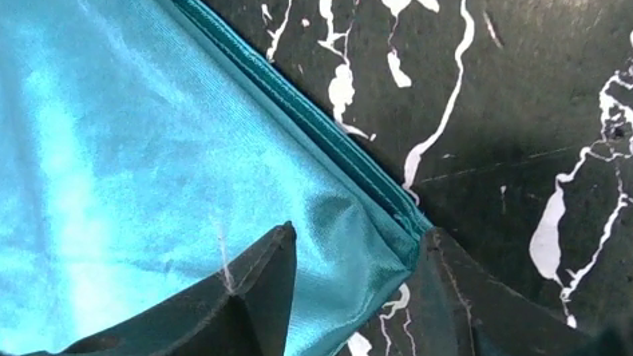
the cloth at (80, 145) lateral offset from the jaws - 10.7 centimeters to the left.
end effector to the cloth axial - 6.9 centimeters.
